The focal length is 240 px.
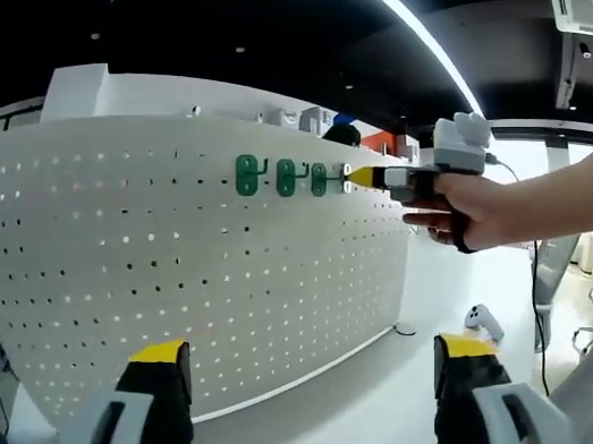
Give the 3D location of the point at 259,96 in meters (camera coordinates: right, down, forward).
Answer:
(-0.502, -1.625, 2.791)

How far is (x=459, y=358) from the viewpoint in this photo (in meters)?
0.070

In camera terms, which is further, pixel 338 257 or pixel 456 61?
pixel 456 61

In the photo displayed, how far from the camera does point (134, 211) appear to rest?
186 mm

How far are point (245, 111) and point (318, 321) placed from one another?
2.900 meters

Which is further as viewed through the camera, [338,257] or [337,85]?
[337,85]

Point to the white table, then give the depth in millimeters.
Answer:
(341, 430), 221 millimeters

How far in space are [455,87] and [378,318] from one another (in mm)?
3936

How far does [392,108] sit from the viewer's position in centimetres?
353.2

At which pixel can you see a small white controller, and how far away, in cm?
(480,319), 40.4 cm

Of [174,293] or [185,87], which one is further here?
[185,87]

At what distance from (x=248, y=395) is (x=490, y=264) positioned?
123.1cm

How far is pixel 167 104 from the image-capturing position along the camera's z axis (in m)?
2.172

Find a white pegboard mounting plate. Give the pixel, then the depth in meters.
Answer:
(171,249), 0.211 meters

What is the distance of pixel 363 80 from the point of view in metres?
2.868

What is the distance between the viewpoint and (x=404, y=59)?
7.544ft

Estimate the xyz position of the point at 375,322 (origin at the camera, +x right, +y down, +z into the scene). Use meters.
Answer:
(0.161, 0.205, 0.441)

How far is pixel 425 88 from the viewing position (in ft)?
9.532

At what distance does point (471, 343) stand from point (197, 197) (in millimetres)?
243

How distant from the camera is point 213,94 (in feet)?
8.059
